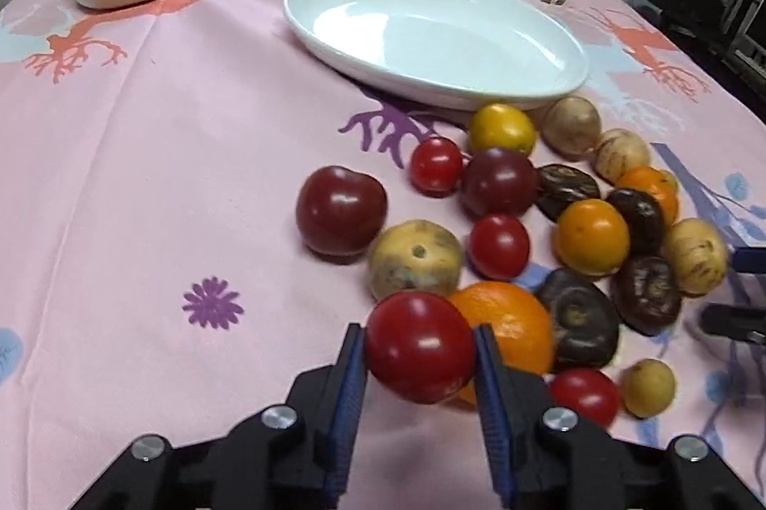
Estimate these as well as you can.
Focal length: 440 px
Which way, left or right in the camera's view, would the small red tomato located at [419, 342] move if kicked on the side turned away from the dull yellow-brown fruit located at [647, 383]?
right
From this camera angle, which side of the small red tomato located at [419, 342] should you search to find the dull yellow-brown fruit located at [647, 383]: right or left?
right
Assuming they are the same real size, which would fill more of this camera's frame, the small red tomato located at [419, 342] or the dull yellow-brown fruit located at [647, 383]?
the small red tomato
